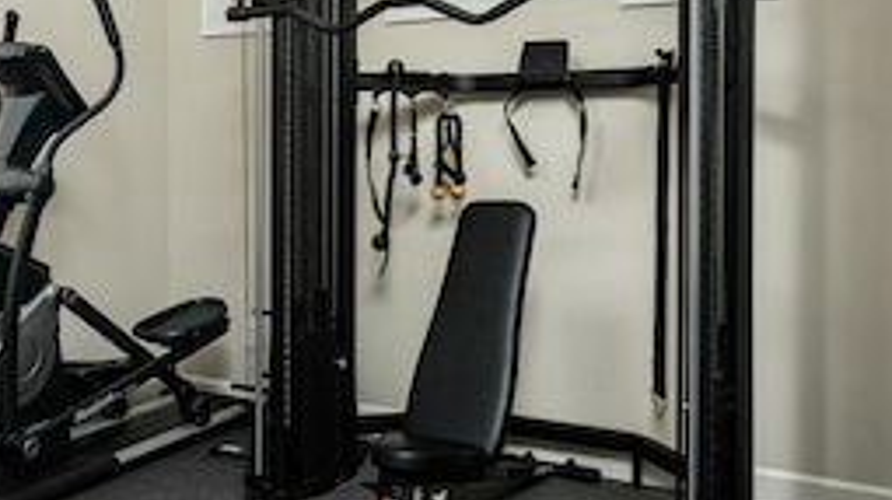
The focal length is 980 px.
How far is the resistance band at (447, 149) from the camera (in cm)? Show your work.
Endpoints: (454, 109), (449, 200)
Real size ~ 34.5 cm
Size in pixels = sqrt((454 - 449)**2 + (200 - 109)**2) = 91 px
Depth = focal length * real size / size in pixels = 980 * 34.5 / 91 = 371.5 cm
